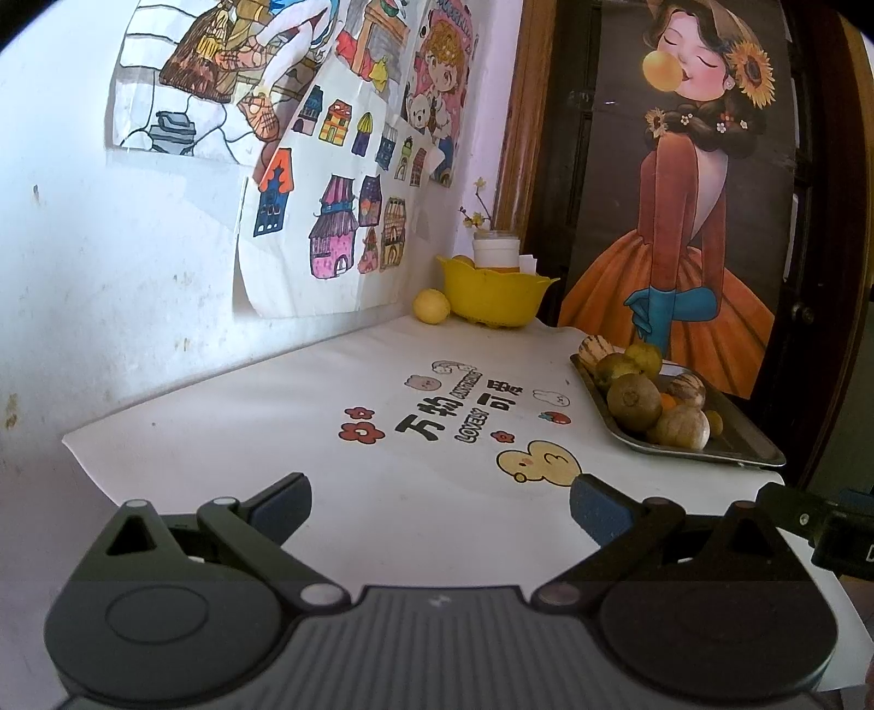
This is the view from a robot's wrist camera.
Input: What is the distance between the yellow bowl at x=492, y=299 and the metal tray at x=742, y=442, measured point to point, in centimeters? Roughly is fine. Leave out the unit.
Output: 43
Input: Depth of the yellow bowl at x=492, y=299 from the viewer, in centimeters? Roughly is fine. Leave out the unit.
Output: 65
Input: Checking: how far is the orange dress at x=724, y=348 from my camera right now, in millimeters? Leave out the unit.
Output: 879
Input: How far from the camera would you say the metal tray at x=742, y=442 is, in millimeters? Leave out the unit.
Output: 346
